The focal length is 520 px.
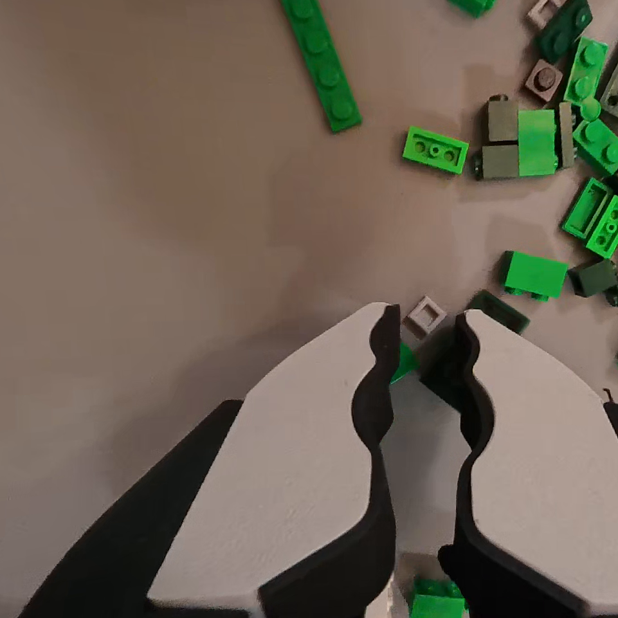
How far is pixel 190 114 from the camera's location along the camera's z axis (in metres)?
0.146

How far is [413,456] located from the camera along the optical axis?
0.150 m

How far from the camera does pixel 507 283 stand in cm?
13.4

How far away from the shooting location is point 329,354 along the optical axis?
0.107m

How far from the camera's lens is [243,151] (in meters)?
0.146

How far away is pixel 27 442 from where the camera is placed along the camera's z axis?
16.2 cm

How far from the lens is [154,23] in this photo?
0.474 ft

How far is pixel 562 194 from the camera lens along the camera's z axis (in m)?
0.137

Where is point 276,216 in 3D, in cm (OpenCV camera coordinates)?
(-0.6, -2.4, 14.7)

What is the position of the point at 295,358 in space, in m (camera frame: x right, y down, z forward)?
(-0.001, 0.011, 0.107)

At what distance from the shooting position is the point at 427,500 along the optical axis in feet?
0.497
